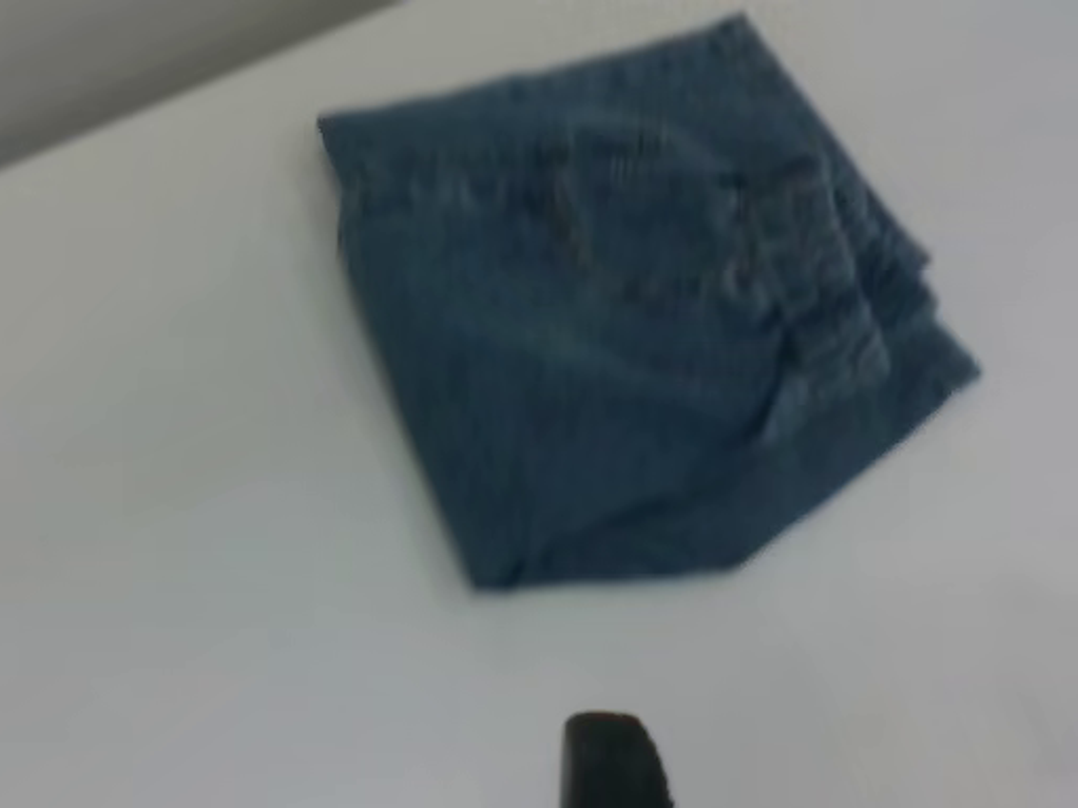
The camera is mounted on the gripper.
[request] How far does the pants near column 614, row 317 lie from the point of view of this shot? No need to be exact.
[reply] Approx. 622 mm.
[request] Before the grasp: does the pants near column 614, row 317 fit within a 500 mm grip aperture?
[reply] Yep.
